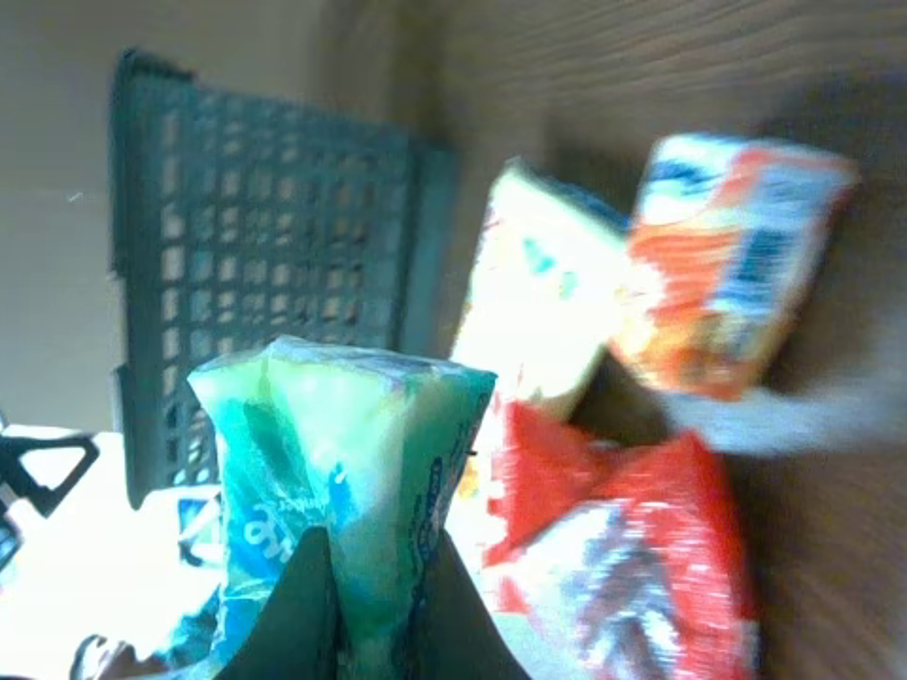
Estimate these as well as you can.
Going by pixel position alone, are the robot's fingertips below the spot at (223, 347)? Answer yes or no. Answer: Yes.
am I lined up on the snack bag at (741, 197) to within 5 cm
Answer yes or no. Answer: No.
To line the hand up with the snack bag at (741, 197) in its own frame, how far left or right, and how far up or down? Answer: Move the gripper 10 cm right and 4 cm up.
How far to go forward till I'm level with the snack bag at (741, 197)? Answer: 9 cm in the pointing direction.
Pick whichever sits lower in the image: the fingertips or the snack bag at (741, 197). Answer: The fingertips are lower in the image.
